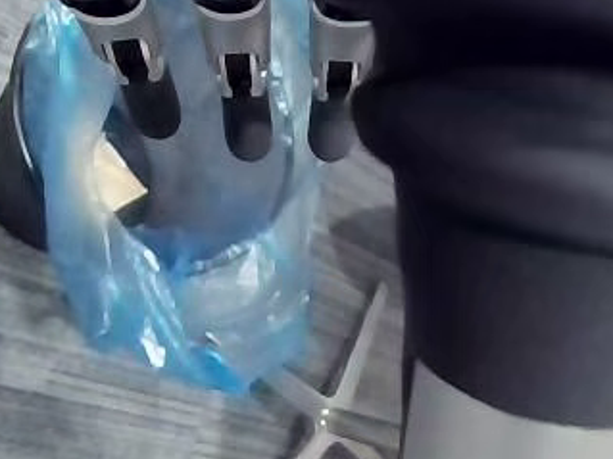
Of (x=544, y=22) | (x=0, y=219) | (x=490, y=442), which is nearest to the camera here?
(x=544, y=22)

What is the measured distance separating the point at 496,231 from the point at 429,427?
0.032m

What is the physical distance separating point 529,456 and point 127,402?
646 millimetres

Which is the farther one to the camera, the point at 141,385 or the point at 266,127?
the point at 141,385

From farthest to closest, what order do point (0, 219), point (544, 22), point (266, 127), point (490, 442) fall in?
point (0, 219) > point (266, 127) > point (490, 442) > point (544, 22)

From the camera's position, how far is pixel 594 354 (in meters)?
0.061

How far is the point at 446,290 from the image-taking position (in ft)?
0.216

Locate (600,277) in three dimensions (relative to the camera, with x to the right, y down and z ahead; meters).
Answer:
(0.030, 0.005, 0.057)

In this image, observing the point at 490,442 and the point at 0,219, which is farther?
the point at 0,219

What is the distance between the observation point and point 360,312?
0.847 metres

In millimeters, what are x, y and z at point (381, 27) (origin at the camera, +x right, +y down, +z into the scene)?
(8, -23, 64)

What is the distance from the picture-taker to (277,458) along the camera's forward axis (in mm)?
763

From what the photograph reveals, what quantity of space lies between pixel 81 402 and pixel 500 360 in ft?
2.090

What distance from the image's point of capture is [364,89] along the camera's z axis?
71mm

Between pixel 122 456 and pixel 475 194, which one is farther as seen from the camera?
pixel 122 456

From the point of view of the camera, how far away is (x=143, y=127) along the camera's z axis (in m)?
0.172

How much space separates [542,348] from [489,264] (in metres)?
0.012

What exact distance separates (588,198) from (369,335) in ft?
2.589

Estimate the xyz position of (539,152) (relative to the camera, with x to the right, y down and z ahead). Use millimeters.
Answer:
(22, -7, 54)

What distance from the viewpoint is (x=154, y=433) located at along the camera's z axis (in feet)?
2.198

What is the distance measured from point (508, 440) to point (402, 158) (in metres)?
0.037

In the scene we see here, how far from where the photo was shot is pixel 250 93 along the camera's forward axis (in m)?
0.168

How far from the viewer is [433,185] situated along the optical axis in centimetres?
6.1
